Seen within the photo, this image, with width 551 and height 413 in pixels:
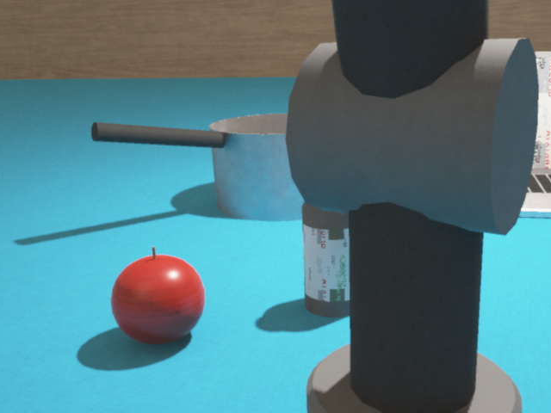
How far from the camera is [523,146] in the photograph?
309mm

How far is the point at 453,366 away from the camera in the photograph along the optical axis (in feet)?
1.069

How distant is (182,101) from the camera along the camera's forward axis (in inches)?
89.72

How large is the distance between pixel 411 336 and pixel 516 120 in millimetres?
121

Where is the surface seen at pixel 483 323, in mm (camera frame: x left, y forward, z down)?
(-173, 507, 97)

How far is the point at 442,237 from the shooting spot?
303 millimetres

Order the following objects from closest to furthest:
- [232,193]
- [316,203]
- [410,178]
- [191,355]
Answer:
[410,178], [316,203], [191,355], [232,193]

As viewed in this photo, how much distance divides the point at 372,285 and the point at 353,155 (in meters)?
0.072

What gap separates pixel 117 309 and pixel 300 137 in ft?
0.788

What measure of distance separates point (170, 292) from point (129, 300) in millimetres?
31

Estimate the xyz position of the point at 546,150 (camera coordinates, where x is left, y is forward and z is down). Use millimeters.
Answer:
(-418, 939, -87)

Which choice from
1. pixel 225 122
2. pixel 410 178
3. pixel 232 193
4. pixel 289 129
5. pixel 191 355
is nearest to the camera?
pixel 410 178

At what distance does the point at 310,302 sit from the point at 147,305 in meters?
0.147

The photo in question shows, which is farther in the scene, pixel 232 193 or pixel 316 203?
pixel 232 193

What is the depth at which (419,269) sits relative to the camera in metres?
0.307

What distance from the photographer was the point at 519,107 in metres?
0.293

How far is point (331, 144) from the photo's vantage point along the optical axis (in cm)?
30.0

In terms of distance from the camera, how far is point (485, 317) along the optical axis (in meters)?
0.515

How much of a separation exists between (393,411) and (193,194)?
2.194 ft

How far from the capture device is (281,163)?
781mm

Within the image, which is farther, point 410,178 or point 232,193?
point 232,193

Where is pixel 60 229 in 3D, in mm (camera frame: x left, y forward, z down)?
(280, 811, 30)
